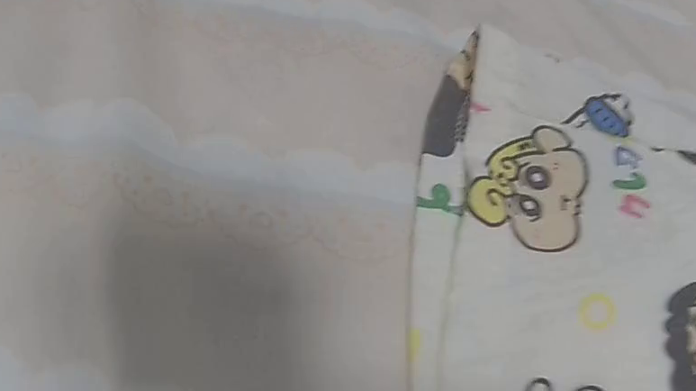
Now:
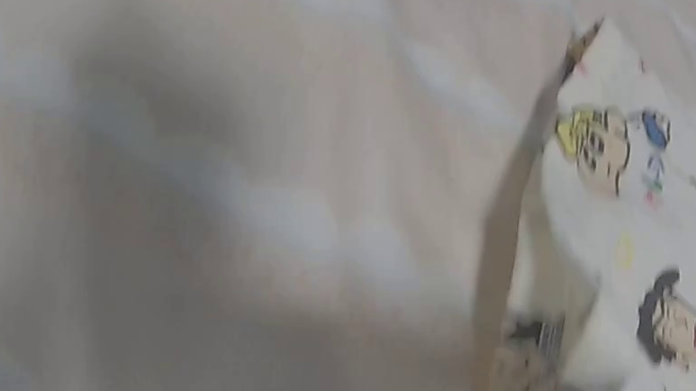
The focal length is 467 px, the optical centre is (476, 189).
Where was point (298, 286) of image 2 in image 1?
out of view
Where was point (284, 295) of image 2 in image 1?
out of view
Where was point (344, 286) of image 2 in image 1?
out of view
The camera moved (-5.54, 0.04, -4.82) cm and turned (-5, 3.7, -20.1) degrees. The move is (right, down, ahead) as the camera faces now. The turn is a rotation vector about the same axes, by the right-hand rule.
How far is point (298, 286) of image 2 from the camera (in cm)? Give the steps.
Match in image 1: out of view, so can't triangulate
Depth by eye ≈ 12.5 cm
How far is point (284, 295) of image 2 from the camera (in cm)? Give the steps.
Match in image 1: out of view, so can't triangulate
Depth by eye ≈ 12.2 cm
